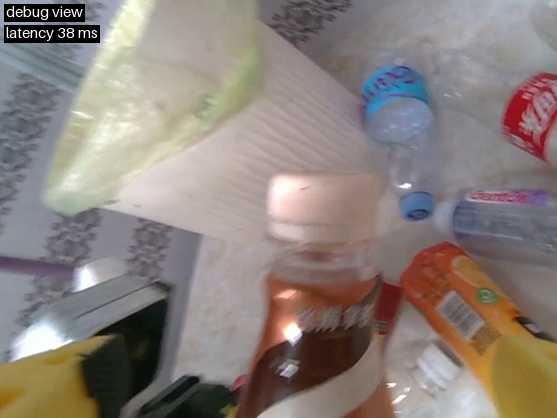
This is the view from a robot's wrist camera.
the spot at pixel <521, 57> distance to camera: 401 mm
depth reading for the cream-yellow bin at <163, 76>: 330 mm
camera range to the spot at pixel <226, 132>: 372 mm
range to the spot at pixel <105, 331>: 150 mm
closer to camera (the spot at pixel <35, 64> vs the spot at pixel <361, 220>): The spot at pixel <361, 220>
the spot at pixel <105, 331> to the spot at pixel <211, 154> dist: 242 mm
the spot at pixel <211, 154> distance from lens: 376 mm
